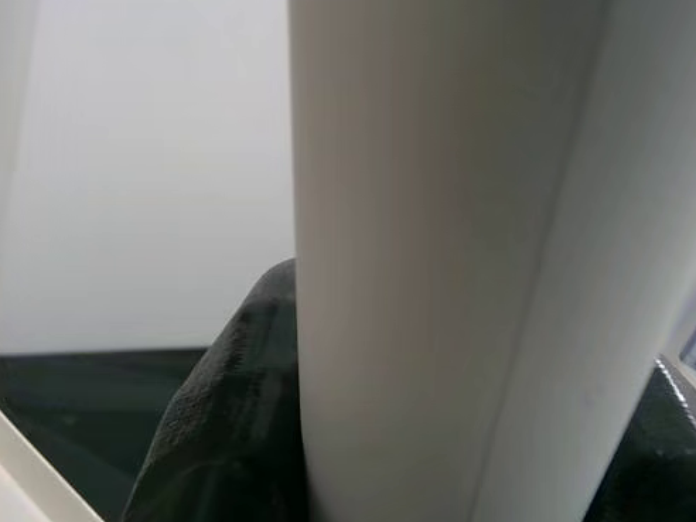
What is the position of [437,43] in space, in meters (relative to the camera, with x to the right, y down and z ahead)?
(0.007, -0.018, 0.047)

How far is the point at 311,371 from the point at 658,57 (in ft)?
0.140

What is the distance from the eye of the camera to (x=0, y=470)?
1.218 ft

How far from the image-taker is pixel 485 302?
56 millimetres

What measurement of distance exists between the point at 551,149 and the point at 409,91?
0.044 feet

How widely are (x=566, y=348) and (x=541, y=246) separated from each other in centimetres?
1.2

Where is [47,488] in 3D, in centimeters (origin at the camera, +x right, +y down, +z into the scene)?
(-18.8, 14.3, 37.0)

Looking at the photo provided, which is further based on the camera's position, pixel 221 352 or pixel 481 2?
pixel 221 352

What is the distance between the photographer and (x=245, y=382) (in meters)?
0.062

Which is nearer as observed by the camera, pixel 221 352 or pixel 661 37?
pixel 661 37

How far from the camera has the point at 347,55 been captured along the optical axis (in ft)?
0.171

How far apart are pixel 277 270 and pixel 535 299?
41mm

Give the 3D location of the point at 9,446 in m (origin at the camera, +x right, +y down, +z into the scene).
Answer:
(-0.221, 0.121, 0.385)

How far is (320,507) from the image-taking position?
0.202 ft

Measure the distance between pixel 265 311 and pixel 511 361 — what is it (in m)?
0.030

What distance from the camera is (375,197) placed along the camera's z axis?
0.056 metres

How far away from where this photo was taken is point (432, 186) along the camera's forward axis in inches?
2.07

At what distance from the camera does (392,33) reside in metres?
0.049

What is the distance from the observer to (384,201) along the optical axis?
0.055 meters

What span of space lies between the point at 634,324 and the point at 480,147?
0.088 ft
